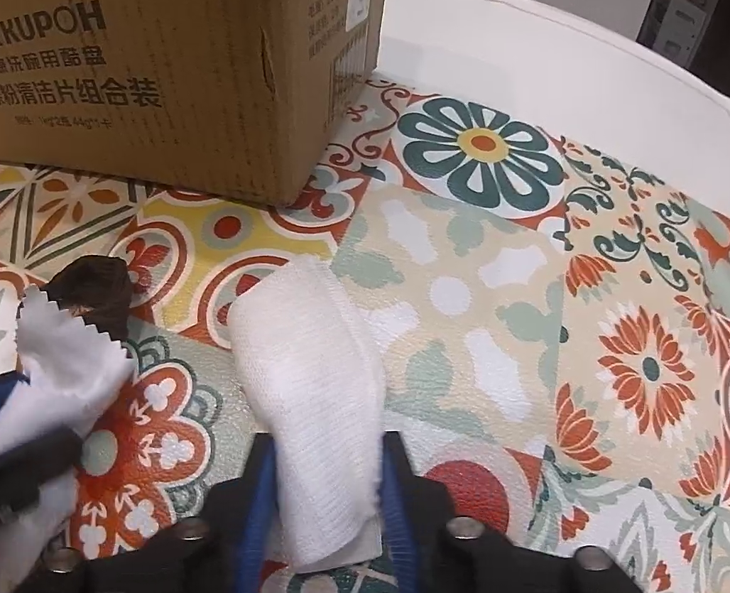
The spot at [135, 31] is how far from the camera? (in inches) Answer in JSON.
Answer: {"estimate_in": 4.3}
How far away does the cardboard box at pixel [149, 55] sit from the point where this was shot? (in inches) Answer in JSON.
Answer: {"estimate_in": 4.6}
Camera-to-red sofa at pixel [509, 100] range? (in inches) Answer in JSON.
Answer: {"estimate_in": null}
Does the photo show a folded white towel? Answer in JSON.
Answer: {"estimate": true}
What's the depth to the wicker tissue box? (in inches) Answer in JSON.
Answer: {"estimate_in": null}
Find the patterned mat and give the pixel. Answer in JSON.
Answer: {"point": [639, 339]}
